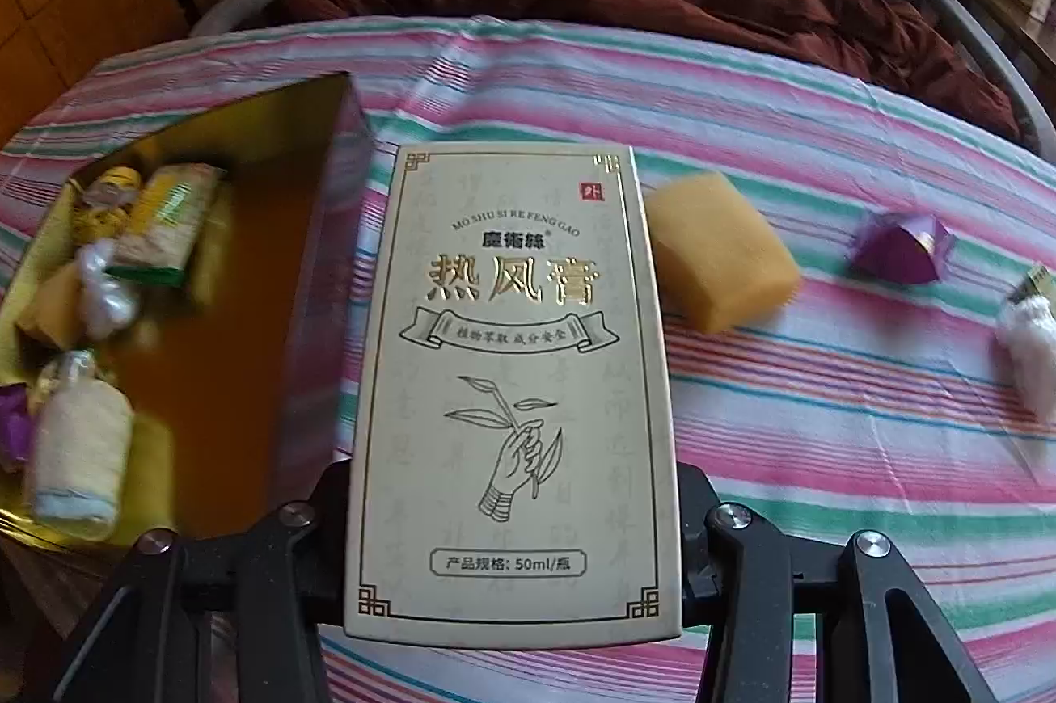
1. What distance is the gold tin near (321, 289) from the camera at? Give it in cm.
19.1
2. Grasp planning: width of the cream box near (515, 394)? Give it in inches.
2.0
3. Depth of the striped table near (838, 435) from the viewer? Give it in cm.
17.8
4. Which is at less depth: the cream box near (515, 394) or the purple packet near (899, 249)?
cream box
